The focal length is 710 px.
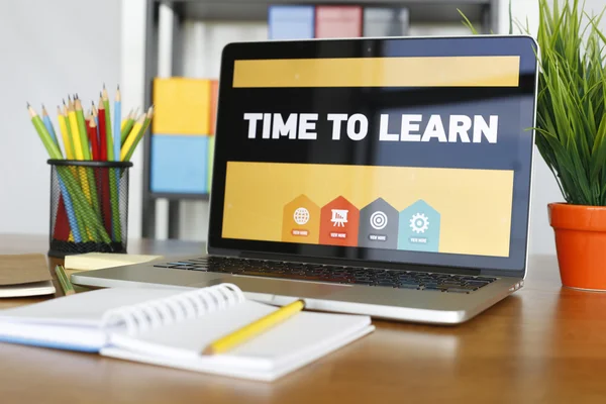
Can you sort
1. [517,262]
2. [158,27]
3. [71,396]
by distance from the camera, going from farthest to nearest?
[158,27] > [517,262] > [71,396]

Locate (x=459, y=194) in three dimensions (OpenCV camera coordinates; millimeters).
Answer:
(194, -9, 885)

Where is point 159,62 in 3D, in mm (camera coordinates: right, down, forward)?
(-494, -480, 2447)

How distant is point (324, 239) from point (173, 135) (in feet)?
4.54

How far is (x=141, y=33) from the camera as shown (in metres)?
2.28

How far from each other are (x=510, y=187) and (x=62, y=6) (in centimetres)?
214

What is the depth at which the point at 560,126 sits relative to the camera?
837 millimetres

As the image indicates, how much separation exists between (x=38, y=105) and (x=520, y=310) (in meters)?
2.27

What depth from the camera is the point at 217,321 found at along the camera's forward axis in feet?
1.71

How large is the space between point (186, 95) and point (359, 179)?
138 cm

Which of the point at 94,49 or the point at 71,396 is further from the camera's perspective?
the point at 94,49

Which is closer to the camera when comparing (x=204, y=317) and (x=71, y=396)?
(x=71, y=396)

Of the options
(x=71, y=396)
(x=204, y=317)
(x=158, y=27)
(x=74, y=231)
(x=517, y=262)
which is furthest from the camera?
(x=158, y=27)

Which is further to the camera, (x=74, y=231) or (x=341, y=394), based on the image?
(x=74, y=231)

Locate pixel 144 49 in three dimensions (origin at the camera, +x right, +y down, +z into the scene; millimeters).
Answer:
(-500, -481, 2256)

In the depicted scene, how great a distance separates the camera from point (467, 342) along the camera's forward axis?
21.9 inches

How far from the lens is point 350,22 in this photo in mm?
2111

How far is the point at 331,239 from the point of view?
0.94 metres

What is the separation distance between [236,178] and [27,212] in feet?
6.13

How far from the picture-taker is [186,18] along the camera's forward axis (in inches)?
97.3

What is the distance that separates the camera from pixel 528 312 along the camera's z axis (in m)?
0.70

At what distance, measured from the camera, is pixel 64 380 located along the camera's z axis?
0.44m

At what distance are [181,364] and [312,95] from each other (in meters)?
0.60
